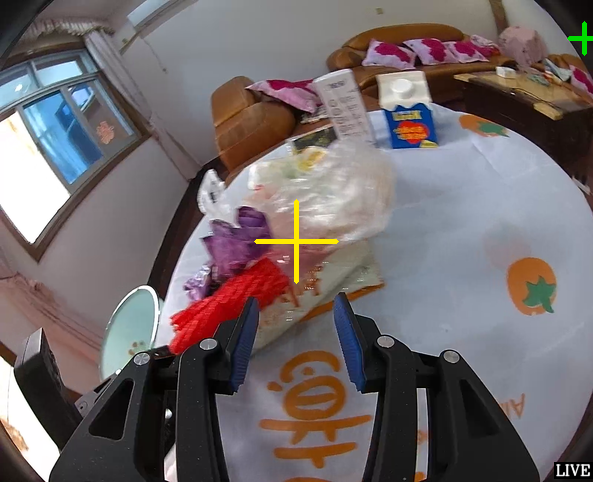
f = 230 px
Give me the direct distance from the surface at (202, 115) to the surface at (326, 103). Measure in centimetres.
251.7 centimetres
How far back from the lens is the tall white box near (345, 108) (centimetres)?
27.3 centimetres
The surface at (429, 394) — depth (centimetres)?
5.9 centimetres
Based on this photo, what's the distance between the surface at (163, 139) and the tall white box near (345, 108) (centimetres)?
249.0 centimetres
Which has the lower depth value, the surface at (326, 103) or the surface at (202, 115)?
the surface at (326, 103)
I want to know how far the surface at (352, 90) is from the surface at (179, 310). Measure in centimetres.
36.5 centimetres
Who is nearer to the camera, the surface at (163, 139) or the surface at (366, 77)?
the surface at (366, 77)
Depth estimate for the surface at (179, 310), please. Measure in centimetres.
25.3 centimetres
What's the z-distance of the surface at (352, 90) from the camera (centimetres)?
25.1 centimetres
